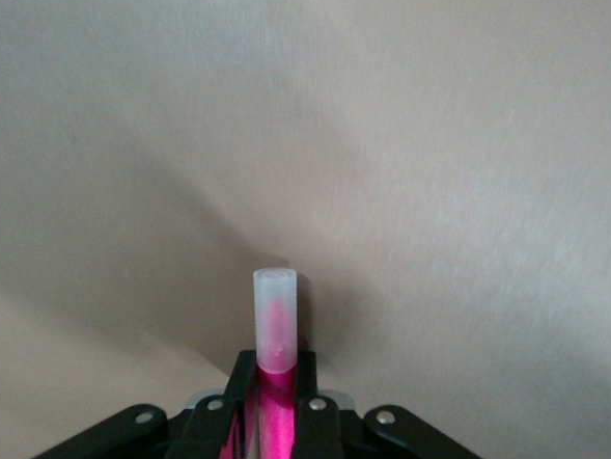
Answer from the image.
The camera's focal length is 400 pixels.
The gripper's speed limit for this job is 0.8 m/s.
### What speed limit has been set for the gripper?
The speed limit is 0.8 m/s.

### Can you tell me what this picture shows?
A black gripper is holding an upright pink marker with a translucent cap in front of a plain greyish-beige surface.

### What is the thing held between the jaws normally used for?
It is normally used for writing, drawing or highlighting.

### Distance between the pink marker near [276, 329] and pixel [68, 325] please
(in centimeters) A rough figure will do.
9 cm or so.

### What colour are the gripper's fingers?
Black

